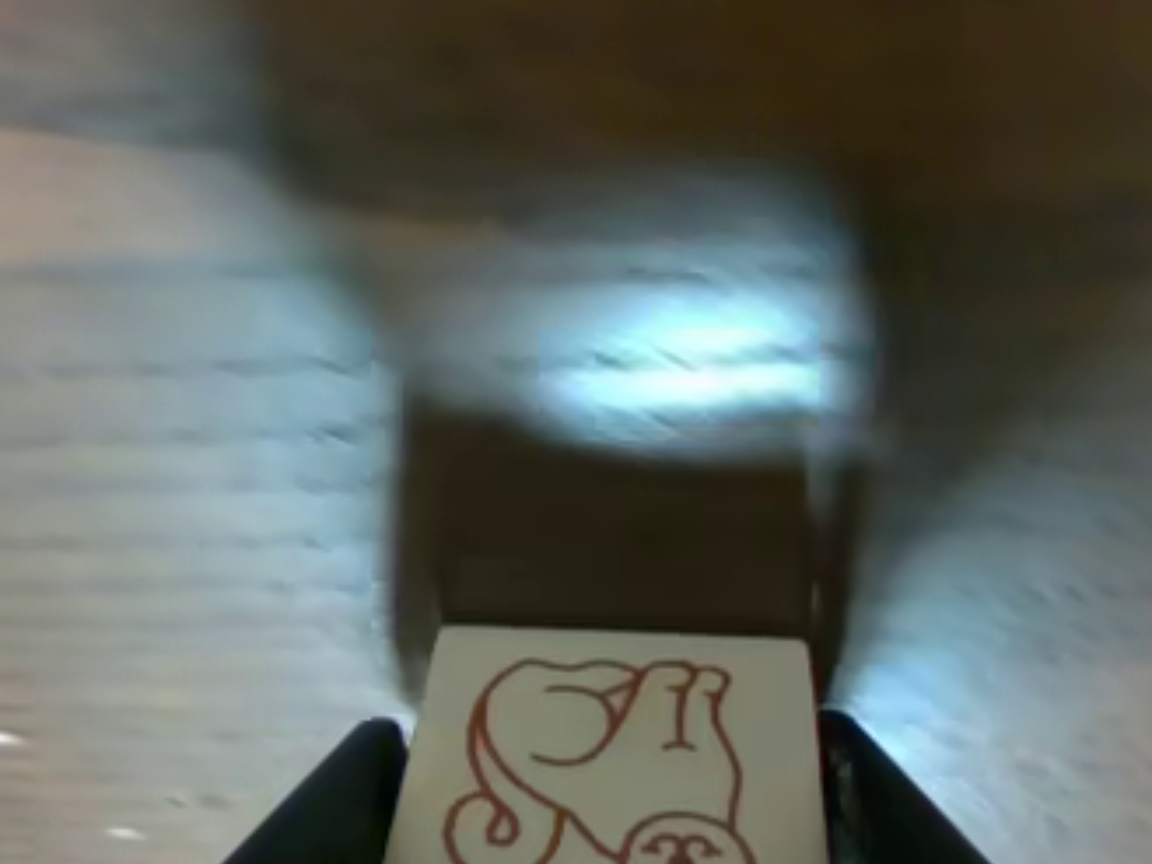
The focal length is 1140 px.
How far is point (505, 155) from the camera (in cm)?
7.0
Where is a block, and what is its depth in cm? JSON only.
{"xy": [607, 848], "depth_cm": 7.9}
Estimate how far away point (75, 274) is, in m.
0.078
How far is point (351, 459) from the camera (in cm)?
8.6
